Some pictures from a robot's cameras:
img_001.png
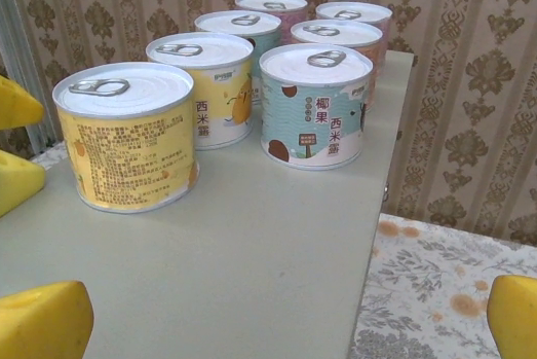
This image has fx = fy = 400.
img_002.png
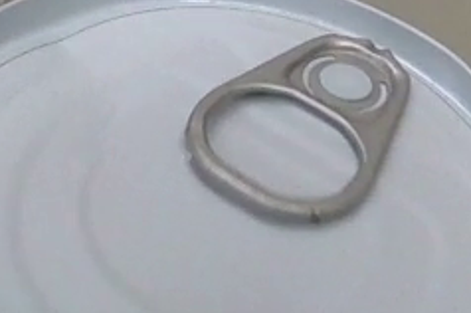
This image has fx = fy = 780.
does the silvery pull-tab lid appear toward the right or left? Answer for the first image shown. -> Left.
